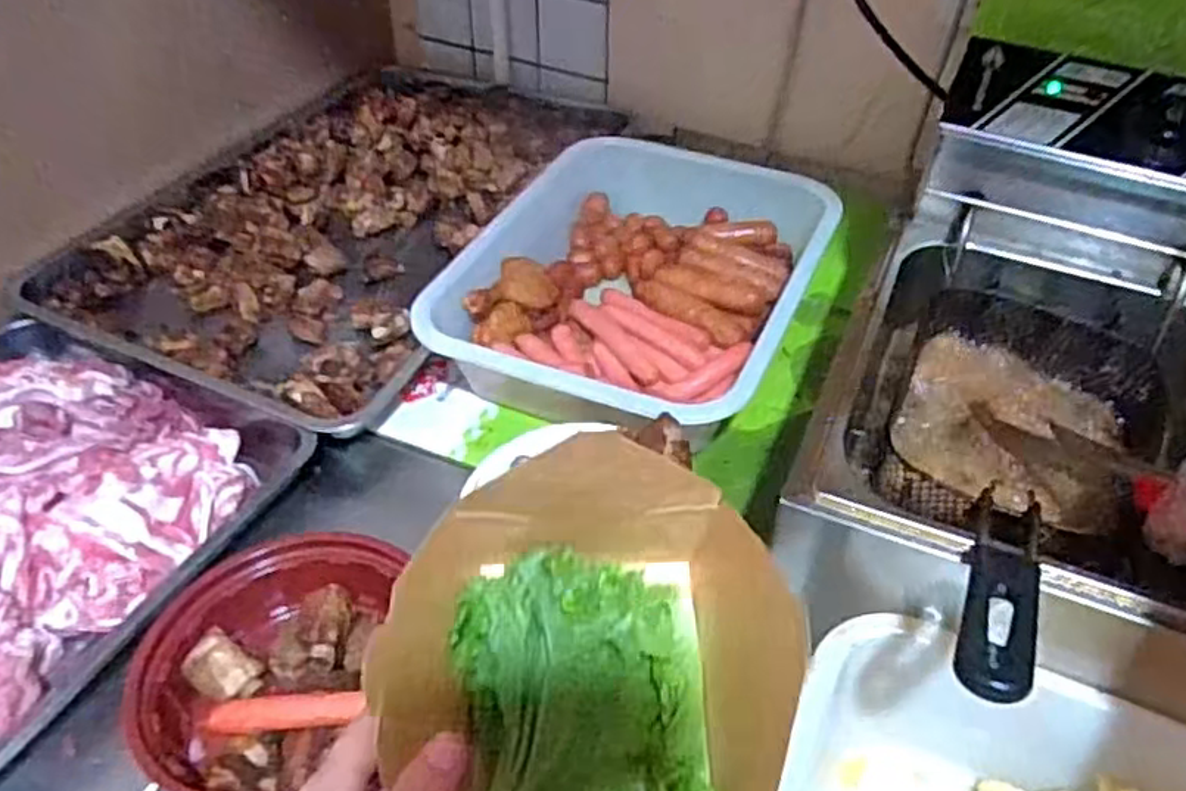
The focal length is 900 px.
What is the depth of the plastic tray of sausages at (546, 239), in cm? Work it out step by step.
Opposite edges: (426, 285), (772, 361)
Physical span: about 33.3 cm
Span in pixels = sqrt((772 - 426)^2 + (361 - 285)^2) = 354 px
Depth = focal length * physical span / span in pixels = 900 * 33.3 / 354 = 84.7 cm
